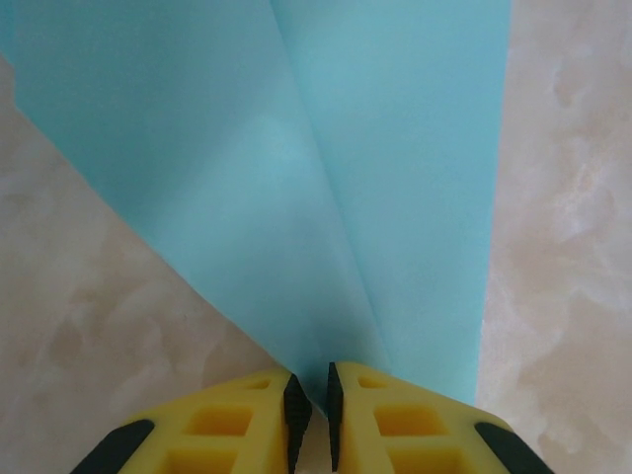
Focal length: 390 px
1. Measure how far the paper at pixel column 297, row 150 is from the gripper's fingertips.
2.2 inches
